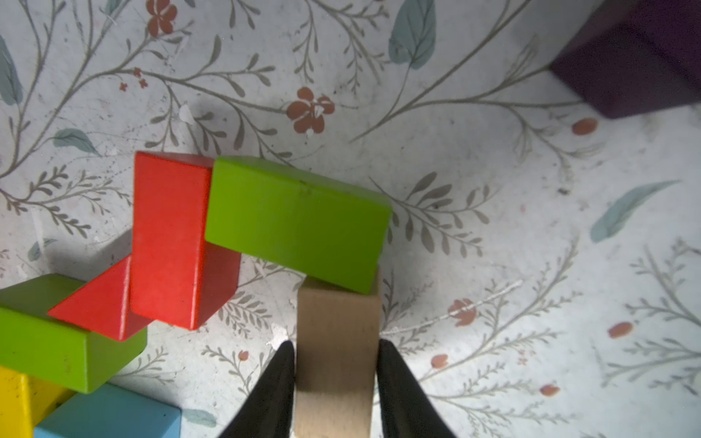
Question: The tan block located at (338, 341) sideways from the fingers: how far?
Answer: left 0.1 cm

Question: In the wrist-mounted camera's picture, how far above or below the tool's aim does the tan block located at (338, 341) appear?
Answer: up 1.5 cm

